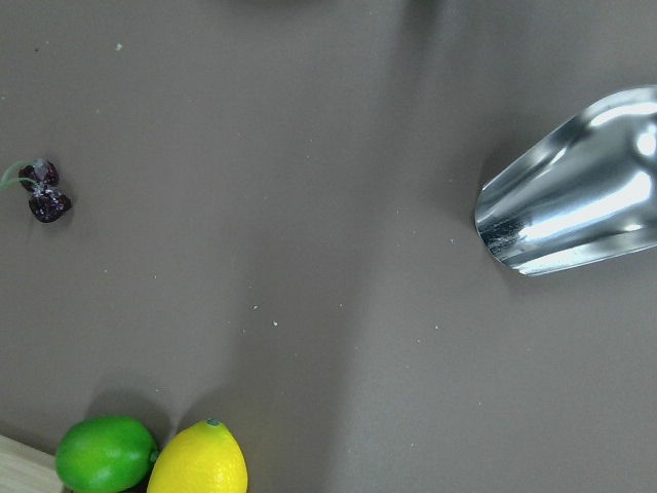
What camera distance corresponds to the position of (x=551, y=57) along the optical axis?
1.083 ft

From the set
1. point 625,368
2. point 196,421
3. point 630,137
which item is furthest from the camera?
point 196,421

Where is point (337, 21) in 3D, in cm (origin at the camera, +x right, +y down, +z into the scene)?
(0.5, -16.5, 34.9)

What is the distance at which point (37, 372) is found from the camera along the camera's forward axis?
0.382 m

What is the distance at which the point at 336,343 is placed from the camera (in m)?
0.351

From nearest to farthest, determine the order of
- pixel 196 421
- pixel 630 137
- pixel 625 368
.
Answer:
pixel 630 137 → pixel 625 368 → pixel 196 421

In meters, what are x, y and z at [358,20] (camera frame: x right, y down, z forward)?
(0.021, -0.164, 0.347)

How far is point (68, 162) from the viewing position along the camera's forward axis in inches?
14.83

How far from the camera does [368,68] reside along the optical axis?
0.346 meters

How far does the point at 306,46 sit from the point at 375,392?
260 mm

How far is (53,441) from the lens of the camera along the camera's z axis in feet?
1.248

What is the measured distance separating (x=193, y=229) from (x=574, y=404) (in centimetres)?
30.4

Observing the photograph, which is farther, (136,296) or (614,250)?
(136,296)

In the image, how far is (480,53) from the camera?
0.336m

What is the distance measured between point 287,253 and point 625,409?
0.856 feet

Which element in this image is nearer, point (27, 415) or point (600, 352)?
point (600, 352)

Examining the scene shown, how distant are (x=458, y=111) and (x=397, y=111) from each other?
43mm

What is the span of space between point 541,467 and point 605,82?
27.2cm

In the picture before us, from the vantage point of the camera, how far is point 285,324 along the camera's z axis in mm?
356

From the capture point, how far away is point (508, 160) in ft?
1.098

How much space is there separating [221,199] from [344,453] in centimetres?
21.1

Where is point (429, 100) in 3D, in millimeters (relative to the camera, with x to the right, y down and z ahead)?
(72, -104, 341)

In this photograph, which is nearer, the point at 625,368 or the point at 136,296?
the point at 625,368
